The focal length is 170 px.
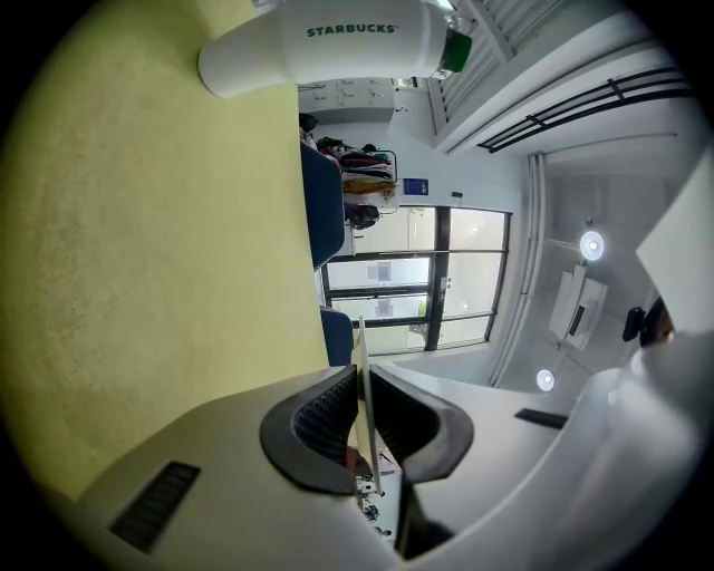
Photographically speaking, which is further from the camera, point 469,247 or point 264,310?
point 469,247

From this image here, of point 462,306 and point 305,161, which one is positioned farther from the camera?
point 462,306

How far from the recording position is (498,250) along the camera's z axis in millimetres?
3386

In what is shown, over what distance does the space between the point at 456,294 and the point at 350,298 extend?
2541 millimetres

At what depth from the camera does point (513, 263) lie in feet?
10.71

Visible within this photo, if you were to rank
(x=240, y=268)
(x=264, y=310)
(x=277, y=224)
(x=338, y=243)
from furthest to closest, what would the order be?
(x=338, y=243) → (x=277, y=224) → (x=264, y=310) → (x=240, y=268)

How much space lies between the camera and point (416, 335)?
4.08 meters

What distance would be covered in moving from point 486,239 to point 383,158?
2940 mm

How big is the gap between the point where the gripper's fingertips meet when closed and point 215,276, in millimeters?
160

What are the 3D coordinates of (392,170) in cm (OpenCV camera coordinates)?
(52.8, -183.9, 240.6)

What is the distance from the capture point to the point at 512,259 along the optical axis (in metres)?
3.29

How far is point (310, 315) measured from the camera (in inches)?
17.07

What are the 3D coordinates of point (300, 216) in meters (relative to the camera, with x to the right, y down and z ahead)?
(-0.144, -0.164, 0.386)

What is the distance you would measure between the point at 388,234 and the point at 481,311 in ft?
10.73

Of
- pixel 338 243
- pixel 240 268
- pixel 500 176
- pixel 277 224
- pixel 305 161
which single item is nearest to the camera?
pixel 240 268

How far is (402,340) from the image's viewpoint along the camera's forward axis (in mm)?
4117

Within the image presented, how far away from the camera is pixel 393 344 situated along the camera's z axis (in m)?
4.14

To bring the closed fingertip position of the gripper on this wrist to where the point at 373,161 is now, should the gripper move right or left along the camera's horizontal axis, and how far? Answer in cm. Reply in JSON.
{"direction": "right", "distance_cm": 19.8}

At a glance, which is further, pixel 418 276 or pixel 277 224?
pixel 418 276

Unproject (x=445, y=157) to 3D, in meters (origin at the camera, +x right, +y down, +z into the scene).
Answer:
(1.630, -2.385, 2.552)

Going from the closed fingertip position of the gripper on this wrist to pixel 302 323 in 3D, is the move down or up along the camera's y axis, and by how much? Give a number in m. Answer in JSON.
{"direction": "down", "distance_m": 0.039}

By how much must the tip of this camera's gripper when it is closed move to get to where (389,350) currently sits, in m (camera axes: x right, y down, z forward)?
(0.787, 1.705, 4.085)

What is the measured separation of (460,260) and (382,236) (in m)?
1.87

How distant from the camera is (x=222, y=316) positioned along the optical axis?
13.9cm

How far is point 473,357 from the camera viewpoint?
4.00m

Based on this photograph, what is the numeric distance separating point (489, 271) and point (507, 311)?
121.0 cm

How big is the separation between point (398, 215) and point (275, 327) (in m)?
3.38
